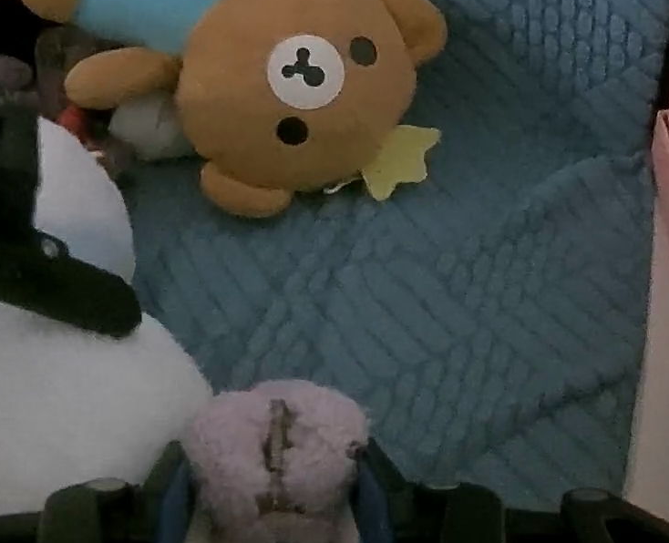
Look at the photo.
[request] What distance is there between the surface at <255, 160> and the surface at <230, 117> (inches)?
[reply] My estimate is 0.9in.
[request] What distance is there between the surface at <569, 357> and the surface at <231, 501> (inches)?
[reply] My estimate is 6.9in.
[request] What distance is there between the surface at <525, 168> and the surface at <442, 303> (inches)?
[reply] My estimate is 3.4in.
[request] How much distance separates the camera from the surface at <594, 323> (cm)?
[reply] The camera is 25.9cm from the surface at <594, 323>.
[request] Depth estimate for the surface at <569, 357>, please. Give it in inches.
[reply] Looks like 9.9in.
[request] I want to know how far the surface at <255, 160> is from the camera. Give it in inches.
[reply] 11.6in.
